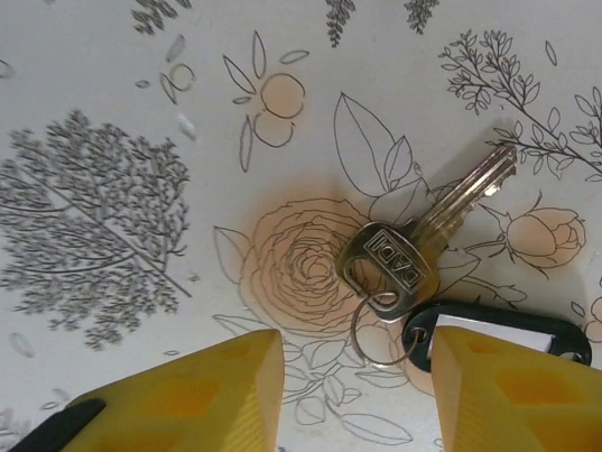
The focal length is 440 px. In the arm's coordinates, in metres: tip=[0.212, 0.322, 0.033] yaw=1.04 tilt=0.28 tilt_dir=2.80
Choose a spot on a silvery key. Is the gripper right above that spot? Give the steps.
Silvery key: pixel (423, 233)
Where the gripper would land: (361, 310)
Error right in the image ≈ 0.016 m
Error up in the image ≈ 0.020 m
Image right, in the arm's axes = (cos(yaw), sin(yaw)) = (cos(1.04), sin(1.04)) = (0.506, 0.862)
Image up, in the arm's axes = (-sin(yaw), cos(yaw)) = (-0.862, 0.506)
Move = error right × image right + error up × image up = 0.016 × (0.506, 0.862) + 0.020 × (-0.862, 0.506) = (-0.009, 0.024) m
Goal = tip + move = (0.212, 0.322) + (-0.009, 0.024) = (0.203, 0.346) m
Length of the move = √((-0.009)² + 0.024²) = 0.026 m
Lined up (within 0.02 m)? 0.026 ≥ 0.02, so no
